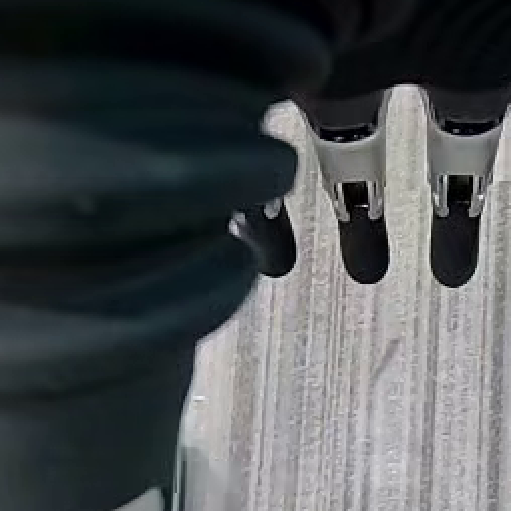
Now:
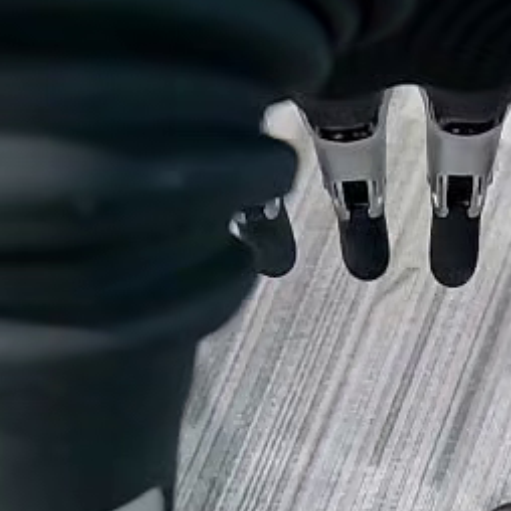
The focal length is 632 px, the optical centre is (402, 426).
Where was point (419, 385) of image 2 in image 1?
[443, 456]
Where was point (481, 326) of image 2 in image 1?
[485, 378]
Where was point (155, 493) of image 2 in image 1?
on the gripper
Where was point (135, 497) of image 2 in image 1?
on the gripper
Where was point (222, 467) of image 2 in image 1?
out of view
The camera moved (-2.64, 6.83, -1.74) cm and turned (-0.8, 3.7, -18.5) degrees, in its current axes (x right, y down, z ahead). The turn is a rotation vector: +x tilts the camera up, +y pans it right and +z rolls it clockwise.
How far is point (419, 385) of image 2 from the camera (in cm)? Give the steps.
Same point in image 1: (443, 456)
Lens distortion: small
Corrected for the turn = (443, 456) rotated by (0.8, -3.7, 18.5) degrees = (393, 452)
Disparity in y = 452 − 385 = 67 px
Pixels from centre = 452 − 426 = 26 px
Depth = (focal length × move down − pixels from centre × move ahead) / disparity = (632 × 6.83 − 26 × (-1.74)) / 67 = (4316.56 − (-45.24)) / 67 = 4361.8 / 67 = 65.1 cm
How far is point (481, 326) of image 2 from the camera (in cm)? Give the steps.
Same point in image 1: (485, 378)
Lens distortion: small
Corrected for the turn = (485, 378) rotated by (0.8, -3.7, 18.5) degrees = (457, 392)
Disparity in y = 392 − 326 = 66 px
Pixels from centre = 392 − 426 = -34 px
Depth = (focal length × move down − pixels from centre × move ahead) / disparity = (632 × 6.83 − (-34) × (-1.74)) / 66 = (4316.56 − 59.16) / 66 = 4257.4 / 66 = 64.5 cm
